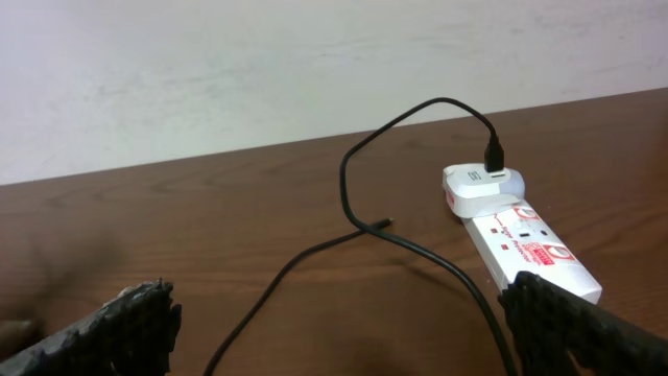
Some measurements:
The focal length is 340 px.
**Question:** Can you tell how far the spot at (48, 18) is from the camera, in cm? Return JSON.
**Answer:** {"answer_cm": 52.5}

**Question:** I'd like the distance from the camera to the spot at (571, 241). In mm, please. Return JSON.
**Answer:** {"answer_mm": 315}

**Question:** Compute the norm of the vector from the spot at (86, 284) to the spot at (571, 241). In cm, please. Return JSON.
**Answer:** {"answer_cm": 51.0}

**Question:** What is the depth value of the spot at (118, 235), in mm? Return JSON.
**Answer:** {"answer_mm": 455}

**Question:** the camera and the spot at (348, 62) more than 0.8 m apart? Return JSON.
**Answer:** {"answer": false}

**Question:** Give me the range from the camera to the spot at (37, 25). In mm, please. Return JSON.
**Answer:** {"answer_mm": 531}

